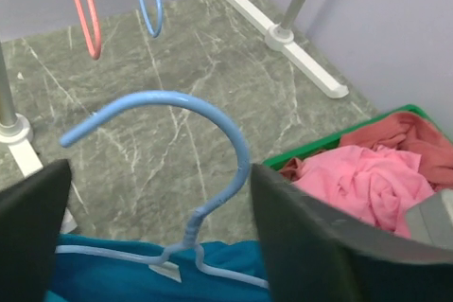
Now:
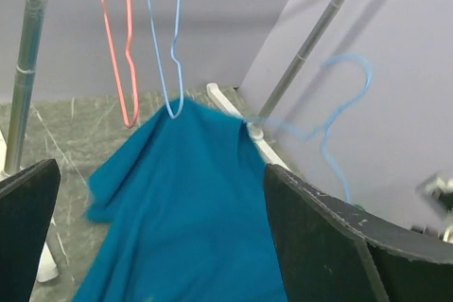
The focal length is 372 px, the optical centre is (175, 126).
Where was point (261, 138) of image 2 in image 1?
[291, 41]
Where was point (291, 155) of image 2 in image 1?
[328, 56]
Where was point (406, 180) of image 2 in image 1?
out of view
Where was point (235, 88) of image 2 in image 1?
out of view
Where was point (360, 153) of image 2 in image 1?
[414, 43]
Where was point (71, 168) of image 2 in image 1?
[77, 106]
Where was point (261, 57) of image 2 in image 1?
out of view
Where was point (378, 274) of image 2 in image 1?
on the gripper
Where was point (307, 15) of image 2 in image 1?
out of view
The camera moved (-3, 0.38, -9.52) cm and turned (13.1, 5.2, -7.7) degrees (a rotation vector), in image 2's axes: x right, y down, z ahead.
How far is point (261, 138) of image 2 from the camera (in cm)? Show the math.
Same point in image 1: (291, 41)
Lens distortion: small
Corrected for the turn = (291, 41) rotated by (-13.1, -5.2, 7.7) degrees = (257, 142)
Shift in x = 257 − 261 = -4 px, too small to triangulate
Depth ≈ 92.0 cm
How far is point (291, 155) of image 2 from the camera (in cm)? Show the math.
Same point in image 1: (328, 56)
Lens distortion: small
Corrected for the turn = (328, 56) rotated by (-13.1, -5.2, 7.7) degrees = (290, 160)
Shift in y = 160 − 155 = 5 px, too small to triangulate
Depth ≈ 97.6 cm
